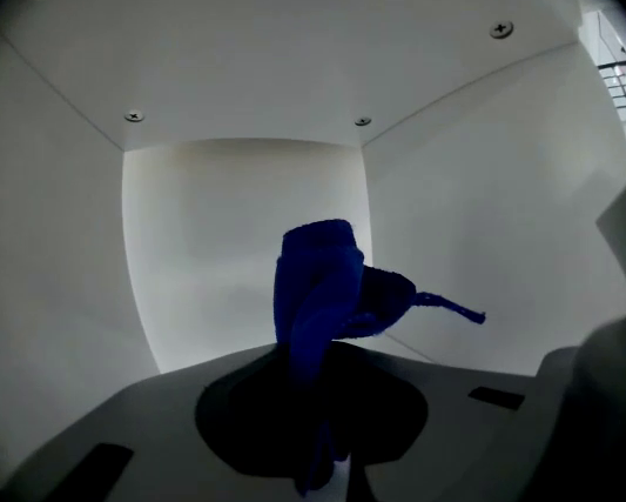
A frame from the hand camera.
Tell me the distance from the camera to the small white shelf cubby located at (216, 248).
Approximately 5.9 in
what's the real distance the blue cloth located at (321, 283) to the small white shelf cubby located at (216, 248)
Approximately 4.4 in
Estimate how far from the lens the blue cloth located at (321, 283) is.
Approximately 3.6 in
Would you say the point at (418, 160) lies more than 4 in from where the camera is?
Yes
